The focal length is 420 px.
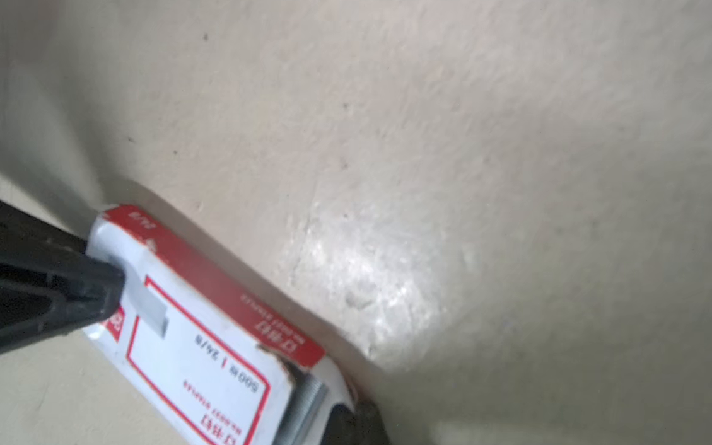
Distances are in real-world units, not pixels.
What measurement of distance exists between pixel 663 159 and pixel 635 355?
3.1 centimetres

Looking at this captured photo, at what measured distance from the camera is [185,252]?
112 millimetres

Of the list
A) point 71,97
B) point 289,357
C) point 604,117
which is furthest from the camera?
point 71,97

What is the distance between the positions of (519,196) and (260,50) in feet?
0.20

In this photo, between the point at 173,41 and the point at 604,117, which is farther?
the point at 173,41

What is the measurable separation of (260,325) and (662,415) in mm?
79

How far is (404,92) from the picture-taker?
81mm

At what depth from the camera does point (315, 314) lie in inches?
3.99

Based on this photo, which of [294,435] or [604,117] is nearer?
[604,117]

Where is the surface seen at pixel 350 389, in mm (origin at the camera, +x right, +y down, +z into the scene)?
(-1, 35, 100)

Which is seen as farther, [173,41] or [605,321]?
[173,41]

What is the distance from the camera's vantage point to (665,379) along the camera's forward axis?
72 mm

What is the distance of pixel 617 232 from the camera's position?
7.0 centimetres

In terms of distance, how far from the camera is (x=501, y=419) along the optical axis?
86 millimetres

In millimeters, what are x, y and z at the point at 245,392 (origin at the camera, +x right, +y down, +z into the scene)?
(-25, 36, 100)

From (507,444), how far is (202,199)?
0.285ft

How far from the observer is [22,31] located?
0.13 m

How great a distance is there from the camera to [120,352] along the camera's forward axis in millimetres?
118

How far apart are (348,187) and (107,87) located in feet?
0.26

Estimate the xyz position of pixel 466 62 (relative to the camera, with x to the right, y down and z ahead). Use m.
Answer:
(0.020, -0.027, 0.075)

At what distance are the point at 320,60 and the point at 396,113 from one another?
0.066 ft

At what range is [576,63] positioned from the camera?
6.7 centimetres

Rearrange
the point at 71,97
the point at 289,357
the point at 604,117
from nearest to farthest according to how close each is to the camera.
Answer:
the point at 604,117
the point at 289,357
the point at 71,97
